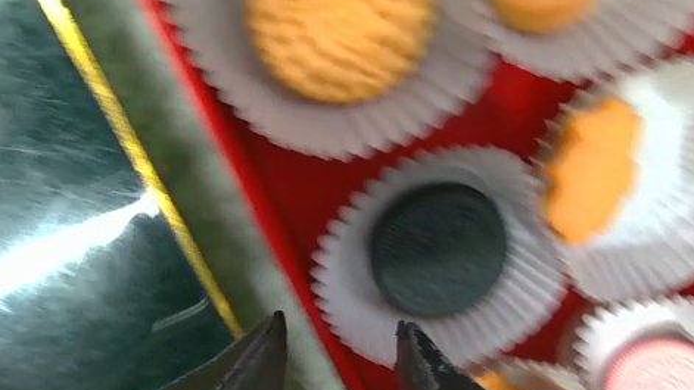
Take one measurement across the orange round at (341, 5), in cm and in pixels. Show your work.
Real size ≈ 4.6 cm
Opposite edges: (245, 5), (432, 5)
Apparent size = 432 - 245 = 187 px
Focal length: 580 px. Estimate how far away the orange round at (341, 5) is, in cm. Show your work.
Depth = focal length * real size / apparent size = 580 * 4.6 / 187 = 14.3 cm
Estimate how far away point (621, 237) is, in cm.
20.8
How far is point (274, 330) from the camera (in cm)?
13.3
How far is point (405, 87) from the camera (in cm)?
15.6
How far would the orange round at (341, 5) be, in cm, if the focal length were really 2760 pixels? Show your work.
Depth = focal length * real size / apparent size = 2760 * 4.6 / 187 = 67.9 cm
